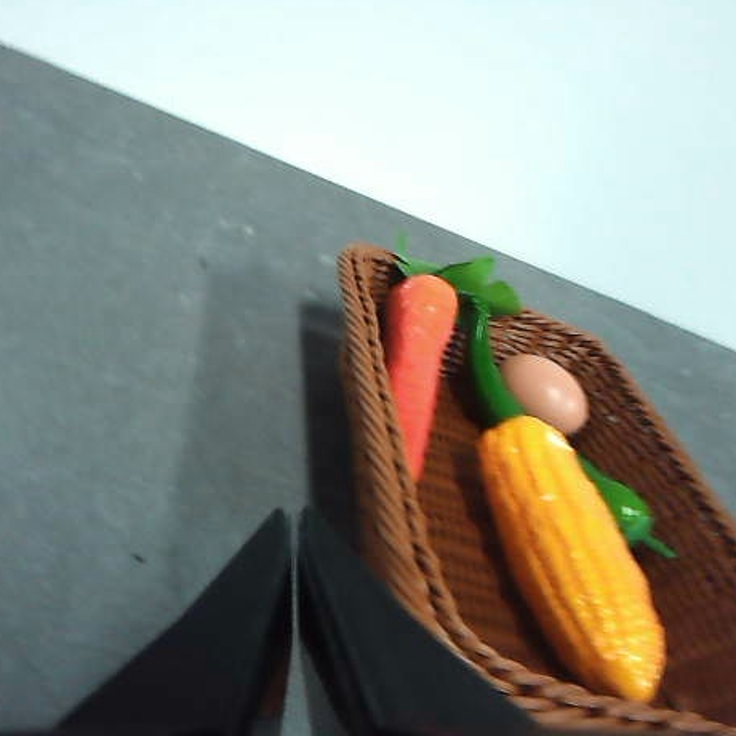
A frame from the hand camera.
Measure the gap from the fingertips to the corn.
=> The gap is 200 millimetres.
How far would the fingers have to move in a straight line to touch the brown wicker basket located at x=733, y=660?
=> Distance is 274 millimetres.
What's the straight-line gap from fingertip to the small tan egg-like ball?
=> Approximately 337 millimetres.
